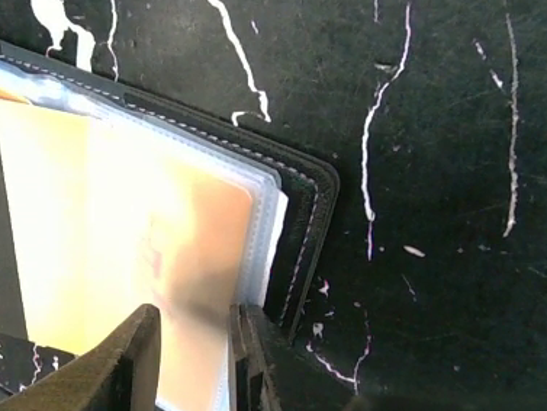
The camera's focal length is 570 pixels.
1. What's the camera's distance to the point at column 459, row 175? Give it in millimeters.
~116 millimeters
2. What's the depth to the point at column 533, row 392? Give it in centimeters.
~12.8 centimeters
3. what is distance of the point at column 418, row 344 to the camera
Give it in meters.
~0.137 meters
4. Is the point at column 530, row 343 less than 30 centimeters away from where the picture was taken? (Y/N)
Y
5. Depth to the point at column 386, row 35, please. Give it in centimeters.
~11.2 centimeters
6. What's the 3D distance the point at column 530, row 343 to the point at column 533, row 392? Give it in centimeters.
~1.3 centimeters
